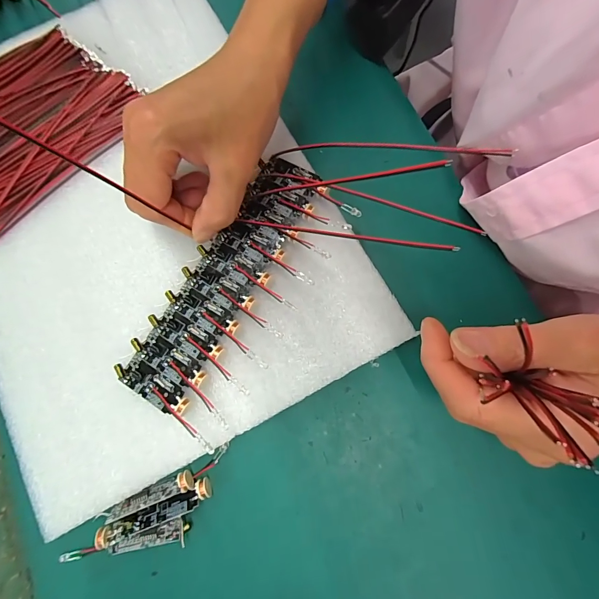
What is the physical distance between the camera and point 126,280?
209 mm

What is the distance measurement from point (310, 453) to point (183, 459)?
66mm

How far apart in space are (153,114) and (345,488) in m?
0.201

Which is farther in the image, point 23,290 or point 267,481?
point 23,290

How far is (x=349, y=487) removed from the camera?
187mm

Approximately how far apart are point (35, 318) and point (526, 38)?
0.293m

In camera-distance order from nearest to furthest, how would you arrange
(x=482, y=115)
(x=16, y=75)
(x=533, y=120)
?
1. (x=533, y=120)
2. (x=482, y=115)
3. (x=16, y=75)

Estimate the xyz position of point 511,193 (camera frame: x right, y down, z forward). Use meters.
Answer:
(0.105, -0.052, 0.175)

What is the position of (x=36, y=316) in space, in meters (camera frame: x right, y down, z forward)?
(-0.154, 0.010, 0.207)

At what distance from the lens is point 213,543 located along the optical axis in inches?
7.18

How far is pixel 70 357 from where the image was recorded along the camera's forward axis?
0.656 ft

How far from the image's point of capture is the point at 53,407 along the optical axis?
0.636 ft

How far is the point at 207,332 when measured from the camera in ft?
0.634

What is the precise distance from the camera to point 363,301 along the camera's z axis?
195 millimetres

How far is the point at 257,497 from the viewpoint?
188 millimetres

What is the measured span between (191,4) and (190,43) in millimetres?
33

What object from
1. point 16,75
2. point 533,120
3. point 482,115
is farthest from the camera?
point 16,75

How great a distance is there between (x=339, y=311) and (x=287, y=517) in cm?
11.1

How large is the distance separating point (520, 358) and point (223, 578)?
0.569 ft

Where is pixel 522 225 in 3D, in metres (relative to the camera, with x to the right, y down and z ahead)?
(0.112, -0.037, 0.178)

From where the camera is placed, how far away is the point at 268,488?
0.622 ft

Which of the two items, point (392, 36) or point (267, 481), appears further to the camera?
point (392, 36)
